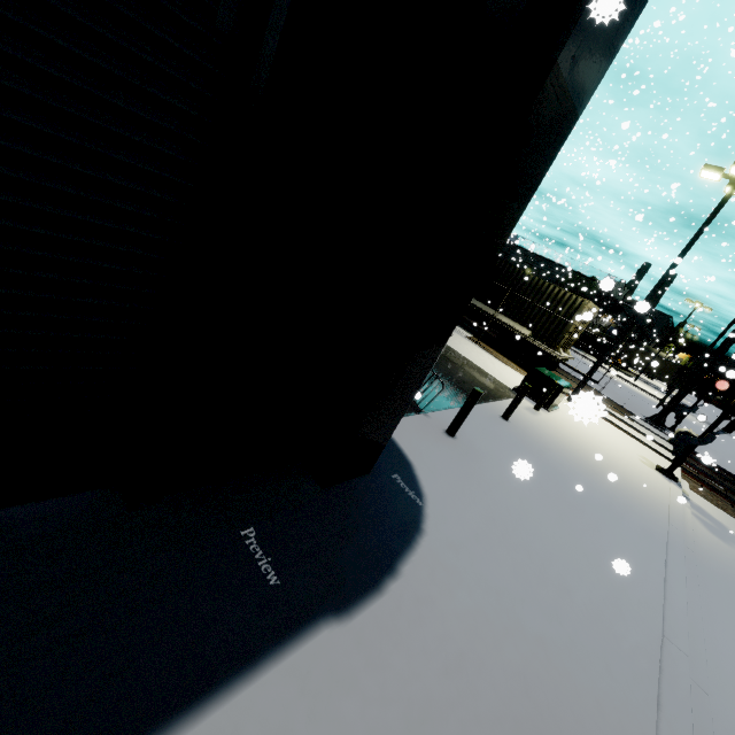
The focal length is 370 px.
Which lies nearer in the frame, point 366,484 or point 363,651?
point 363,651

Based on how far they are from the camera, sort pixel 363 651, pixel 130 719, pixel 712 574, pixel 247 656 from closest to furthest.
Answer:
1. pixel 130 719
2. pixel 247 656
3. pixel 363 651
4. pixel 712 574

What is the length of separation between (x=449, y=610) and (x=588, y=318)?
4.91 metres

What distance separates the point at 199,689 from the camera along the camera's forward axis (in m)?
2.52

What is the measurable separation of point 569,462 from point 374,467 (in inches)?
261

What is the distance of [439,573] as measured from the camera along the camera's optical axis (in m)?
4.36

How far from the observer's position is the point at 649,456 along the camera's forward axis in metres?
14.2

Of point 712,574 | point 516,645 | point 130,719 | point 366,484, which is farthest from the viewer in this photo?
point 712,574

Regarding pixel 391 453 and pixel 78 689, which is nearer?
pixel 78 689

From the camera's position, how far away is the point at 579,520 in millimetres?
7113

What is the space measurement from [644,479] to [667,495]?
66 centimetres

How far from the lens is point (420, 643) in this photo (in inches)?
138

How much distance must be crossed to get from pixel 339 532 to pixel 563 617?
3.11 m

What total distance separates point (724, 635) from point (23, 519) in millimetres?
10220

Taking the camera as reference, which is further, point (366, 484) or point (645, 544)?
point (645, 544)

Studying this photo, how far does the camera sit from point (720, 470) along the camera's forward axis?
18719 millimetres

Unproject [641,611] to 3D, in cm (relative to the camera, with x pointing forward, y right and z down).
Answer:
(549, 409, 365)

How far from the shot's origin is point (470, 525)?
5.45 m

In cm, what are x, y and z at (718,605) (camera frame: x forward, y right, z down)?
(722, 690, 468)

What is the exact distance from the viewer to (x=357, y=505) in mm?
4738

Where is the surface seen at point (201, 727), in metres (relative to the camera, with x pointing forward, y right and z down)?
(2.37, -1.07, 2.32)

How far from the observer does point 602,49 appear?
3.30 meters

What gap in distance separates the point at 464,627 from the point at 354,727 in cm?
162
